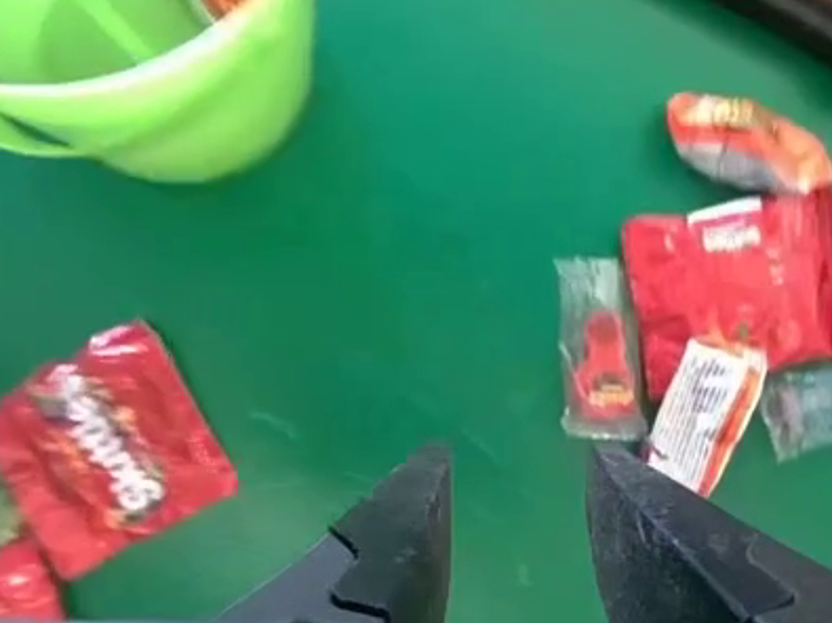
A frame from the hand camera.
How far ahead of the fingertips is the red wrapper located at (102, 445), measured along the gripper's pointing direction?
0.142 m.
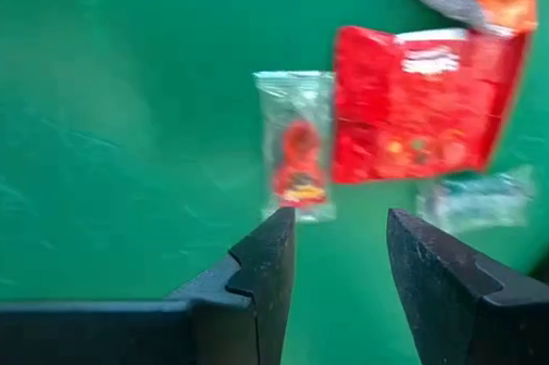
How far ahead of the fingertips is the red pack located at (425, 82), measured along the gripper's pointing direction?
0.081 m.
